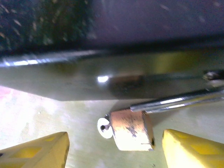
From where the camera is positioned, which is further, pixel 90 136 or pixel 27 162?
pixel 90 136

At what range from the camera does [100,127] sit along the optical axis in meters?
0.113

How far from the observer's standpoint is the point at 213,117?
0.099m

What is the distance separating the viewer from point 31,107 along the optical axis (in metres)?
0.131

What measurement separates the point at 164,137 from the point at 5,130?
0.143m

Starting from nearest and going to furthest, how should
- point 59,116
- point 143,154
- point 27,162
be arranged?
point 27,162 → point 143,154 → point 59,116

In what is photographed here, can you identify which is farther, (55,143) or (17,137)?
(17,137)

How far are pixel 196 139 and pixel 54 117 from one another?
0.364 ft

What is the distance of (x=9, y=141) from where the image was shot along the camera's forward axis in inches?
4.95

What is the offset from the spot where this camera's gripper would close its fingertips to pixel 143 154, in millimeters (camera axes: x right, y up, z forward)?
(21, -16, 9)

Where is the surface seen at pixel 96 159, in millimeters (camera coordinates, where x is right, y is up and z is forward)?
(-13, -60, 107)

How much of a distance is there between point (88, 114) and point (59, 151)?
0.136 feet

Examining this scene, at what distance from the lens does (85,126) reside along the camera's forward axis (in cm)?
11.6

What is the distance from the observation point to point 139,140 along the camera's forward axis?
0.087 meters

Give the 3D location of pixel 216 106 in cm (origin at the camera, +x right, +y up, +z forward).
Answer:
(7.7, -1.7, 10.1)

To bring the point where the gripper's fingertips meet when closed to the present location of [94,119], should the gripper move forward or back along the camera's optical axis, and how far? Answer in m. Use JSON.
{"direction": "forward", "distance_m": 0.023}

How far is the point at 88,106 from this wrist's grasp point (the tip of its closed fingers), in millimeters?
40

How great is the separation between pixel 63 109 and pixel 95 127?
1.36 inches

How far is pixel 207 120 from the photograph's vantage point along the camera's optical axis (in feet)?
0.326

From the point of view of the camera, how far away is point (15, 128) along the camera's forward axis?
5.04 inches

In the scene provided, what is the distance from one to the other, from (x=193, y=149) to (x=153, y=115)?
0.144 ft

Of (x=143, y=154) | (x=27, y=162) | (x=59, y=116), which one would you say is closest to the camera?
(x=27, y=162)

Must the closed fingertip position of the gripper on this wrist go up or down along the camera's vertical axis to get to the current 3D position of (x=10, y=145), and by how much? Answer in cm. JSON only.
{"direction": "down", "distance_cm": 2.0}

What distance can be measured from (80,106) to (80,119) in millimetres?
11

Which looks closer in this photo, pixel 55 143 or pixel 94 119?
pixel 55 143

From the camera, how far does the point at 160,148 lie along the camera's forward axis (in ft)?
0.331

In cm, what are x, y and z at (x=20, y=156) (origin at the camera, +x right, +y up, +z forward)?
(-4.7, -3.7, 6.9)
